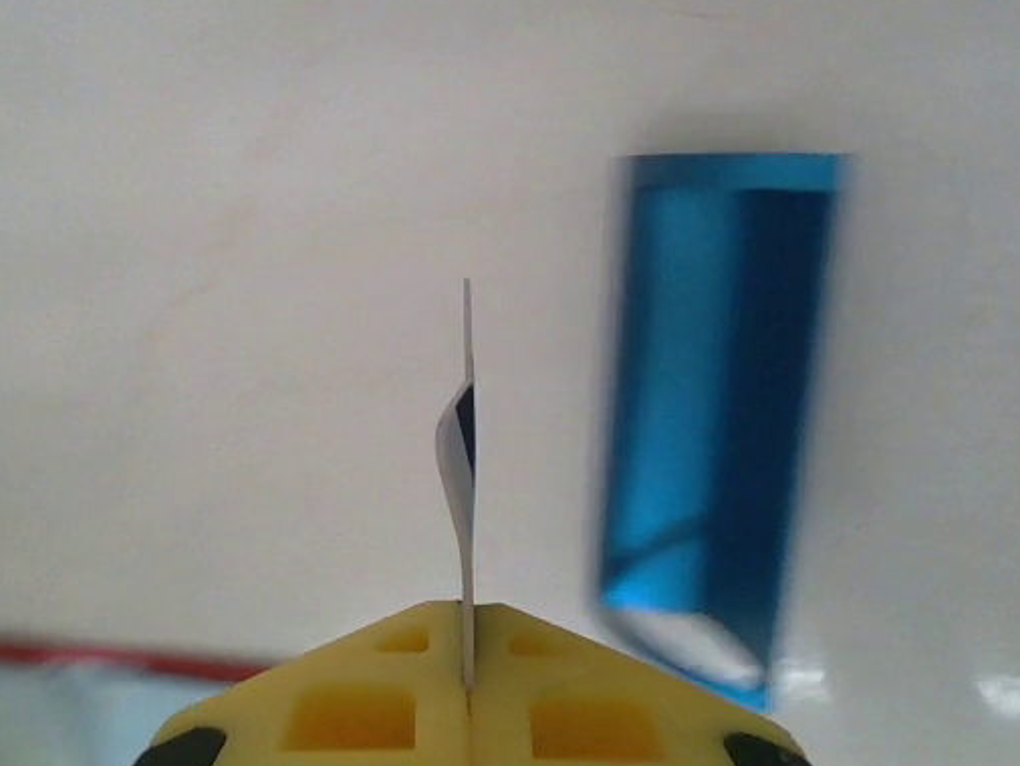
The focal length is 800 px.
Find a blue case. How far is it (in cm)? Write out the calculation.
Position in the image: (728, 228)
Opposite edges: (614, 407), (803, 433)
Apparent span = √((803 - 614)² + (433 - 407)²) = 191 px
True span ≈ 4.3 cm
Depth = focal length × true span / apparent span = 800 × 4.3 / 191 = 18.0 cm
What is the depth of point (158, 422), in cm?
24.1
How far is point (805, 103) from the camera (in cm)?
17.0
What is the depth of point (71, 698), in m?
0.28
